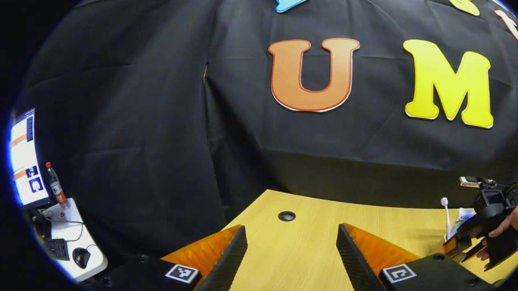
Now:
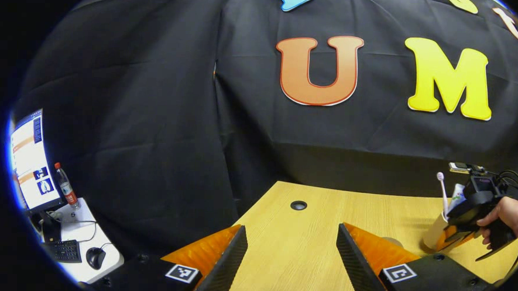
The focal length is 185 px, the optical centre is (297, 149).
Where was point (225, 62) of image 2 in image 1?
[215, 65]
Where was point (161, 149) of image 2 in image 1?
[148, 153]
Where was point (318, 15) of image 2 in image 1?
[312, 16]
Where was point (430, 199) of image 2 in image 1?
[427, 211]
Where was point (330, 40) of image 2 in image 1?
[325, 42]
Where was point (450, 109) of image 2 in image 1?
[450, 116]
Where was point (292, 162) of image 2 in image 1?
[282, 171]
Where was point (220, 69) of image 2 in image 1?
[210, 71]
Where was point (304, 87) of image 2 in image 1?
[295, 92]
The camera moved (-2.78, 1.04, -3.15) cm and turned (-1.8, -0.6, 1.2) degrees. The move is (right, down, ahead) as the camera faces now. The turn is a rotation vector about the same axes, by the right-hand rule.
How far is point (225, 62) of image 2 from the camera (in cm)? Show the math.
Same point in image 1: (215, 65)
Lens distortion: too large to triangulate
Depth ≈ 61.0 cm
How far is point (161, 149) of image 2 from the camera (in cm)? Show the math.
Same point in image 1: (148, 153)
Lens distortion: too large to triangulate
Depth ≈ 51.8 cm
